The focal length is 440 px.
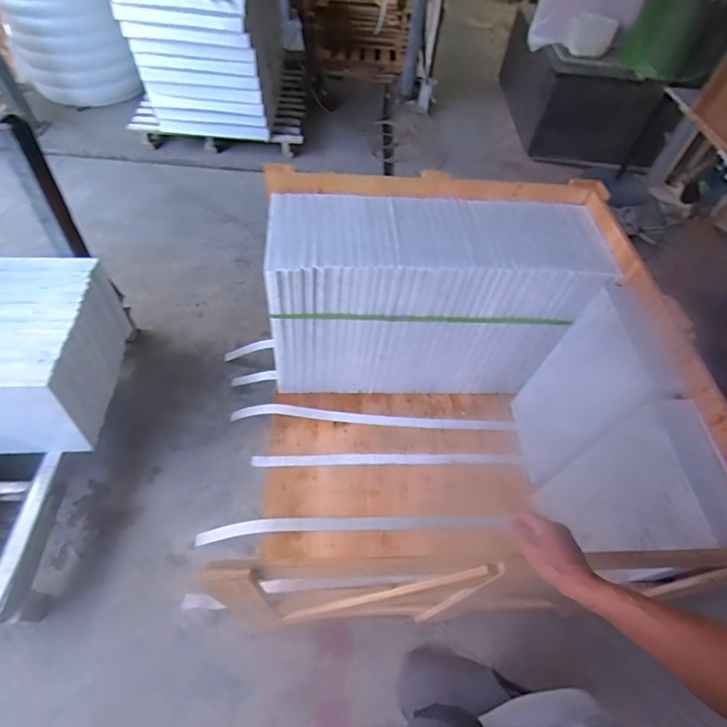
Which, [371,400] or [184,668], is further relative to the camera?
[371,400]

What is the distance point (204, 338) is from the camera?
1.91 m

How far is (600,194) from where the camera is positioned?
4.410 ft

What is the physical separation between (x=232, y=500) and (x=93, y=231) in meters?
1.82

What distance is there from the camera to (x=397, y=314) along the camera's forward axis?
1.27m

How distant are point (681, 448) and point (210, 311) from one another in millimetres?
1794

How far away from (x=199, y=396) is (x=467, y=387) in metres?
1.02

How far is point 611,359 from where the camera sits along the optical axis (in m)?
1.11

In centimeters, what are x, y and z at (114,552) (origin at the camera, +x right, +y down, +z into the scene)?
(-77.2, 58.5, 136.1)

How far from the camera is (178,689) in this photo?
3.926 feet

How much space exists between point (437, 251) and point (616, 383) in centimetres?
55.8

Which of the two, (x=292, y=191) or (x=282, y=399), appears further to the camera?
(x=282, y=399)

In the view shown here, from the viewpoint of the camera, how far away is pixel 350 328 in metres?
1.32

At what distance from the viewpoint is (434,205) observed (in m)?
1.31

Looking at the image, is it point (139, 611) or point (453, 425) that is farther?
point (453, 425)

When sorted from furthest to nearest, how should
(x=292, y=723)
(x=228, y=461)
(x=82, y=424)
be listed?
1. (x=228, y=461)
2. (x=82, y=424)
3. (x=292, y=723)

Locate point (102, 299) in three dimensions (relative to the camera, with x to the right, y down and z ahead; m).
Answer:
(-0.845, -0.206, 1.419)

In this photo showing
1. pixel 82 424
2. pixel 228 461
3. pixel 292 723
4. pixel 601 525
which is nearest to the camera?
pixel 601 525

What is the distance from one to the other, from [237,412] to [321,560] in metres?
0.61

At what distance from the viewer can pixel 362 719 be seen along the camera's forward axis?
3.837 ft

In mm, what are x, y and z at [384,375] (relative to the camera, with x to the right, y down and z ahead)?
(77, 43, 1582)

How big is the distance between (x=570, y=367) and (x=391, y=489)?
0.68 meters

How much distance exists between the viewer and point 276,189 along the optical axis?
128.5 cm
